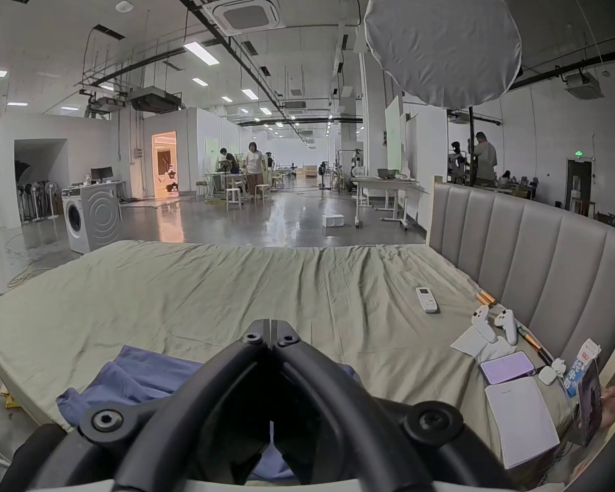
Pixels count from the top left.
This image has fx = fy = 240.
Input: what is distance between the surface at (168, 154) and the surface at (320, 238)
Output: 6.62 m.
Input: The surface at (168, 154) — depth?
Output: 6.62 m.
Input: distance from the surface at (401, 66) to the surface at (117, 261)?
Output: 1.84 m.
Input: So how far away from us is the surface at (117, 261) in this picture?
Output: 0.94 m.
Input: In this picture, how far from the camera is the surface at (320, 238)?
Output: 3.10 m.
